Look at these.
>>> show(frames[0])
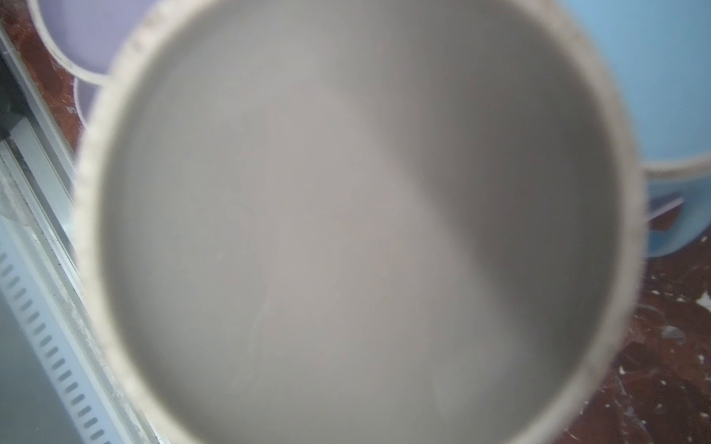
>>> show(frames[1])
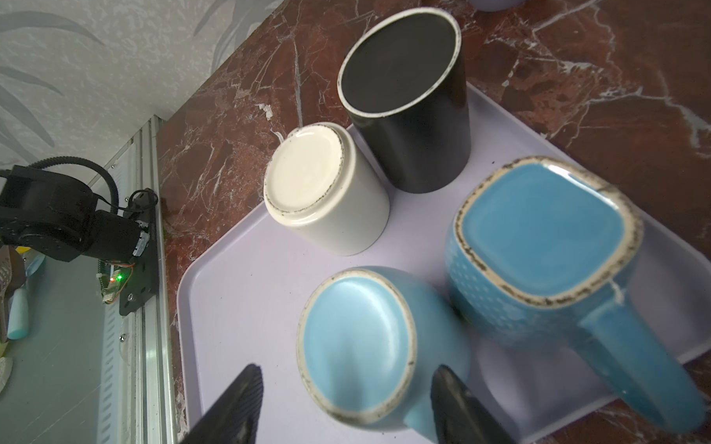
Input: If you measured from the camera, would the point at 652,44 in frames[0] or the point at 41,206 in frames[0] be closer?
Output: The point at 652,44 in frames[0] is nearer the lens.
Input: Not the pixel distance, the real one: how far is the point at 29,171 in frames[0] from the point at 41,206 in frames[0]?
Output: Roughly 0.029 meters in a straight line.
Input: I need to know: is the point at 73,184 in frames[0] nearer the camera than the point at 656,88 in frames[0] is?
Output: nope
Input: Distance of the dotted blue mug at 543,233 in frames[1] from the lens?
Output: Maybe 0.097 meters.
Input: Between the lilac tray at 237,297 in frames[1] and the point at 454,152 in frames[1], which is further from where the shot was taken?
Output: The lilac tray at 237,297 in frames[1], I'd say.
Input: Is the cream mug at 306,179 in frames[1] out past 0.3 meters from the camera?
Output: nope
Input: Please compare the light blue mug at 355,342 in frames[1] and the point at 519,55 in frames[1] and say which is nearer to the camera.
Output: It's the light blue mug at 355,342 in frames[1].
